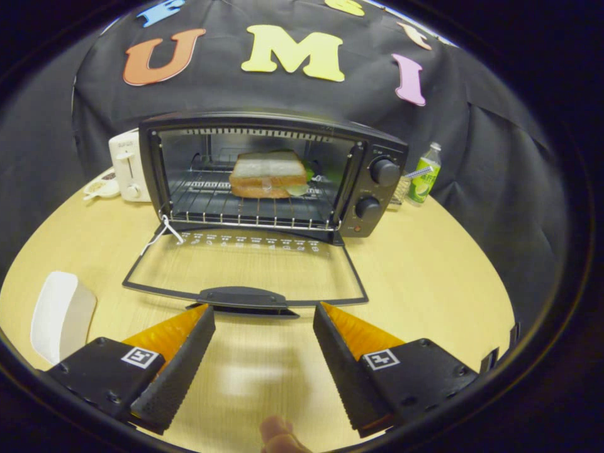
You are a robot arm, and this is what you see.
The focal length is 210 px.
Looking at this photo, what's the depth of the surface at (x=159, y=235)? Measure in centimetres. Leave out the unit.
22.0
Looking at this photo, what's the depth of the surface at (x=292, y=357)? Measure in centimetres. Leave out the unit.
15.7
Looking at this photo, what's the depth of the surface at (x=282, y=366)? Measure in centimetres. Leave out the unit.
14.5
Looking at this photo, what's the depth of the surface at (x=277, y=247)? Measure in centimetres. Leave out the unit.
28.3
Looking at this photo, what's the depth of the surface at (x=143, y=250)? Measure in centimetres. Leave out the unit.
20.2
